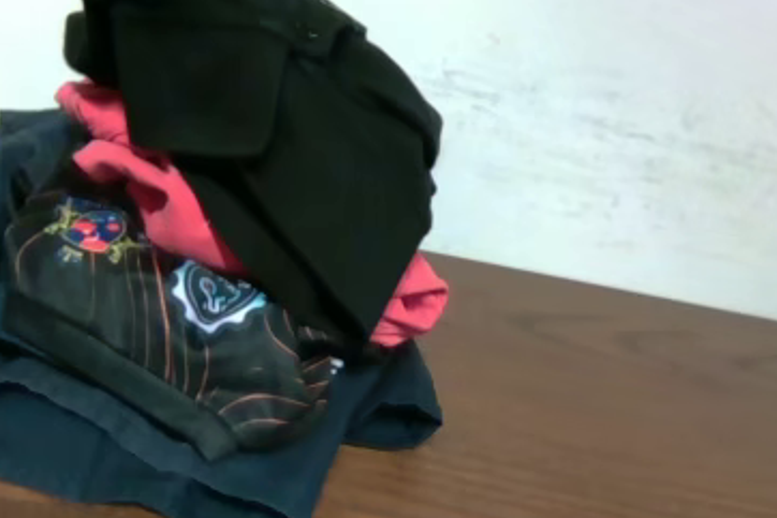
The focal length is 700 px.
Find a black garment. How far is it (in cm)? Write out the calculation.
Location: (284, 112)
Edges: (195, 190), (366, 40)
Apparent size = √((366 − 195)² + (190 − 40)²) = 227 px
Physical size ≈ 11.0 cm
Depth = focal length × physical size ÷ apparent size = 700 × 11.0 ÷ 227 = 33.9 cm
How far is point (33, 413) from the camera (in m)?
0.313
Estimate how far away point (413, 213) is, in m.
0.345
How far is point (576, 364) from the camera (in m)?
0.515
